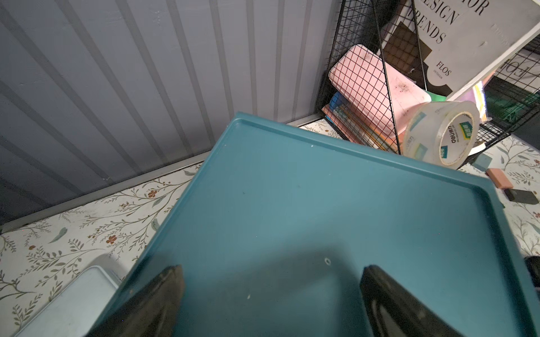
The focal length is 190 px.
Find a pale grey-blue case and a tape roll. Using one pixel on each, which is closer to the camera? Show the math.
Pale grey-blue case: pixel (73, 300), depth ≈ 25.3 cm
Tape roll: pixel (441, 132), depth ≈ 28.1 cm
Compare the depths: 25.3 < 28.1
Closer: pale grey-blue case
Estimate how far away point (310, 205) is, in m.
0.12
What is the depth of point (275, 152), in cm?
15.0
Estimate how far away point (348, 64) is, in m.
0.41
